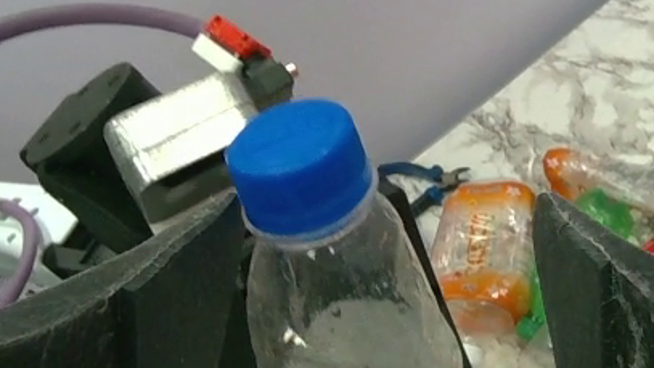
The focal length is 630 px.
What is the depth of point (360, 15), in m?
0.795
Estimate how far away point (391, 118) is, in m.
0.879
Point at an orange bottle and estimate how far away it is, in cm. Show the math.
Location: (481, 254)
Edge pixels: (480, 333), (483, 182)
Span in the image = √((483 − 480)² + (333 − 182)²) = 151 px
Real span ≈ 15.5 cm
Depth = focal length × real span ÷ span in the image = 630 × 15.5 ÷ 151 = 64.7 cm
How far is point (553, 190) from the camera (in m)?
0.688
